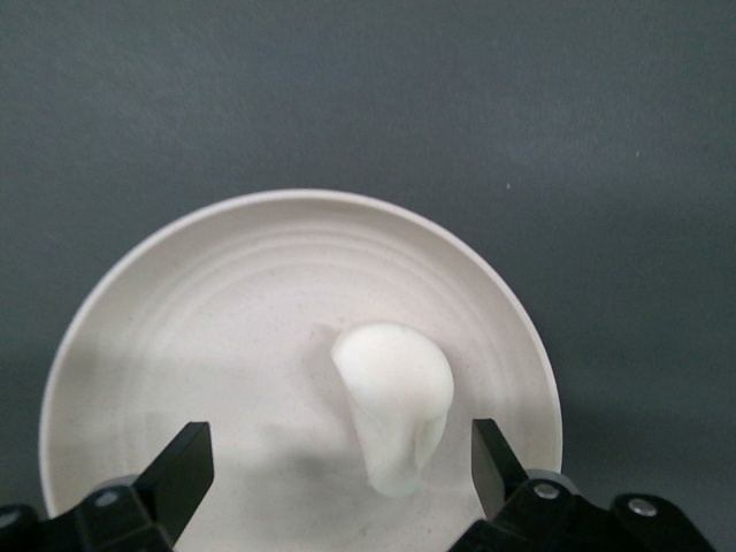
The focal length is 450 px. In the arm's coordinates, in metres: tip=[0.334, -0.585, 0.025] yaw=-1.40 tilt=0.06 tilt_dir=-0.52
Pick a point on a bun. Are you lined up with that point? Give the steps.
Bun: at (392, 406)
Where the gripper would land: (345, 422)
Offset right in the image ≈ 0.020 m
Offset up in the image ≈ 0.010 m
Image right, in the arm's axes = (cos(yaw), sin(yaw)) = (cos(-1.40), sin(-1.40)) = (0.170, -0.985)
Image up, in the arm's axes = (-sin(yaw), cos(yaw)) = (0.985, 0.170)
Move = offset right * image right + offset up * image up = 0.020 * (0.170, -0.985) + 0.010 * (0.985, 0.170) = (0.013, -0.018) m
Target = tip + move = (0.334, -0.585) + (0.013, -0.018) = (0.347, -0.603) m
Length of the move = sqrt(0.013^2 + (-0.018)^2) = 0.022 m
Lined up (within 0.02 m)? 0.022 >= 0.02, so no
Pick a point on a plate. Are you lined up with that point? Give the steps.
Plate: at (207, 344)
Where the gripper would land: (345, 422)
Offset right in the image ≈ -0.056 m
Offset up in the image ≈ 0.036 m
Image right, in the arm's axes = (cos(yaw), sin(yaw)) = (cos(-1.40), sin(-1.40)) = (0.170, -0.985)
Image up, in the arm's axes = (-sin(yaw), cos(yaw)) = (0.985, 0.170)
Move = offset right * image right + offset up * image up = -0.056 * (0.170, -0.985) + 0.036 * (0.985, 0.170) = (0.026, 0.061) m
Target = tip + move = (0.334, -0.585) + (0.026, 0.061) = (0.360, -0.524) m
Length of the move = sqrt(0.026^2 + 0.061^2) = 0.066 m
Lined up (within 0.02 m)? 0.066 >= 0.02, so no
